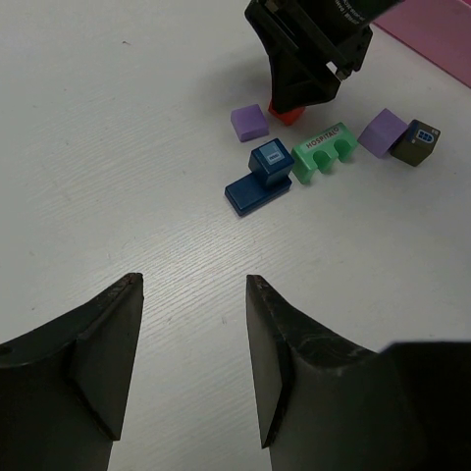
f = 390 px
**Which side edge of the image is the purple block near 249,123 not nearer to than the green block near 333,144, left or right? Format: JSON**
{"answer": "right"}

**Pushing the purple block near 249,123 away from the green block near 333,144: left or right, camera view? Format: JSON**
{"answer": "left"}

